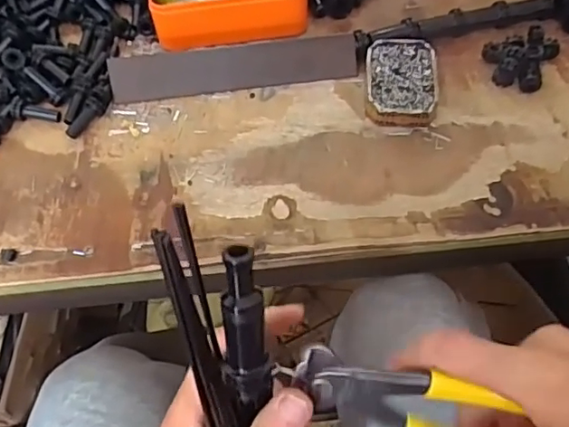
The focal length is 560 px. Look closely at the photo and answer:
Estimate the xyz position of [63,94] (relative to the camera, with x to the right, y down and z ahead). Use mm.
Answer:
(-189, -102, 495)

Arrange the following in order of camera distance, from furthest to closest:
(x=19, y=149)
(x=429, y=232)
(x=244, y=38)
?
1. (x=244, y=38)
2. (x=19, y=149)
3. (x=429, y=232)

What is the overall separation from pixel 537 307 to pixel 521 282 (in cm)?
6.1

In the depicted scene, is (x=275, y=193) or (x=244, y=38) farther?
(x=244, y=38)

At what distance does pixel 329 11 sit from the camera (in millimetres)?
545

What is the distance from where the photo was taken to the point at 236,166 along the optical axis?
18.35 inches

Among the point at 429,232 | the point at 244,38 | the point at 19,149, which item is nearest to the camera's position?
the point at 429,232

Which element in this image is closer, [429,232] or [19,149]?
[429,232]

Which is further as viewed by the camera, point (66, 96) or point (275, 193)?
point (66, 96)

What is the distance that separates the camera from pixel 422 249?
418 mm

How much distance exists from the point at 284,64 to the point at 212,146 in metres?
0.101

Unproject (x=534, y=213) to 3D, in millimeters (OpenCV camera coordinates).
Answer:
(192, 0, 421)

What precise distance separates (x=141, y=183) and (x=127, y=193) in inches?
0.55

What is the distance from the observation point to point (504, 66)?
18.70 inches

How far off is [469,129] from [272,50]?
18.7cm

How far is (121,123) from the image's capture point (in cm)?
49.2

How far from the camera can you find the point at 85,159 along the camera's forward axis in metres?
0.474

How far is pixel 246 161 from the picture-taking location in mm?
468

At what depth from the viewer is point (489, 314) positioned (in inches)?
50.18

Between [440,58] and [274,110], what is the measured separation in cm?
16.4

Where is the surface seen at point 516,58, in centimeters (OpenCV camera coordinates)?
(19.8, -13.3, 47.0)

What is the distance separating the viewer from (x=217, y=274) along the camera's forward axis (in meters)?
0.423

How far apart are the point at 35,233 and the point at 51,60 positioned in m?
0.168
